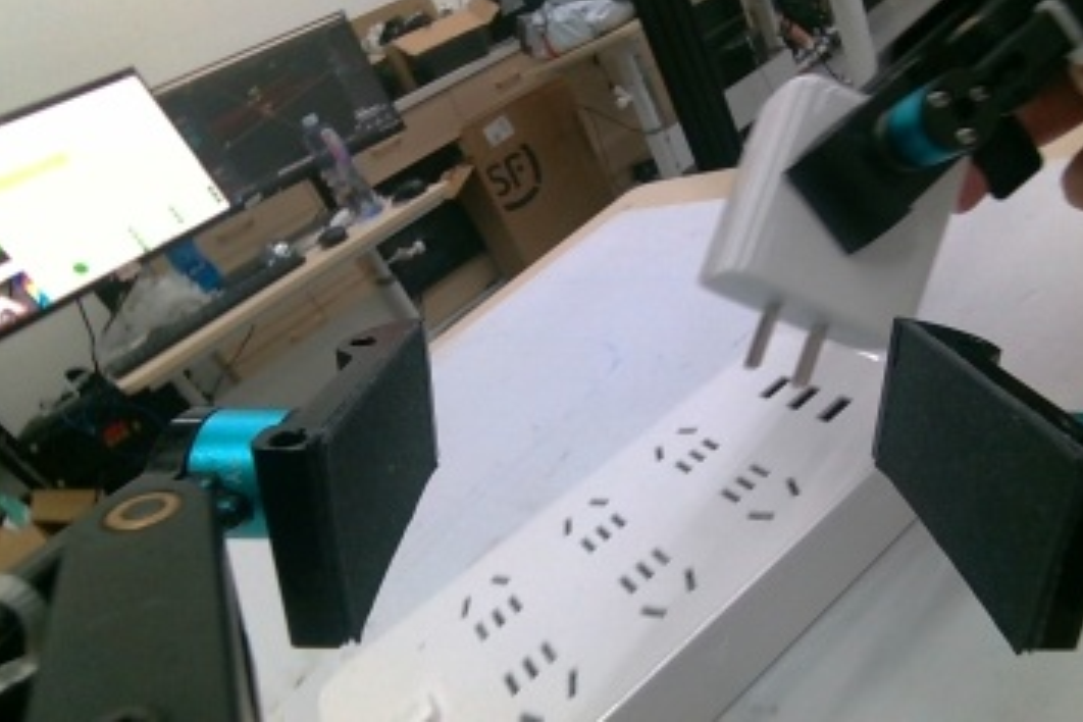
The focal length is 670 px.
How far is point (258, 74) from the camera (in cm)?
161.7
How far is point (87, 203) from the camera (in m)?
1.405
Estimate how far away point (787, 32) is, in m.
2.686
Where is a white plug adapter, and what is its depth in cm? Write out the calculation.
Pixel: (778, 267)
Edge pixels: (730, 199), (928, 273)
Span in pixels = sqrt((928 - 730)^2 + (273 - 199)^2) = 211 px
Real span: about 4.7 cm
Distance from the camera = focal length * real span / span in pixels = 670 * 4.7 / 211 = 14.9 cm
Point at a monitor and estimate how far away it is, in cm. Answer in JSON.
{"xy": [81, 185], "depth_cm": 139.7}
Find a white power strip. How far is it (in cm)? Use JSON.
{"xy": [622, 616], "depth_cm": 18.6}
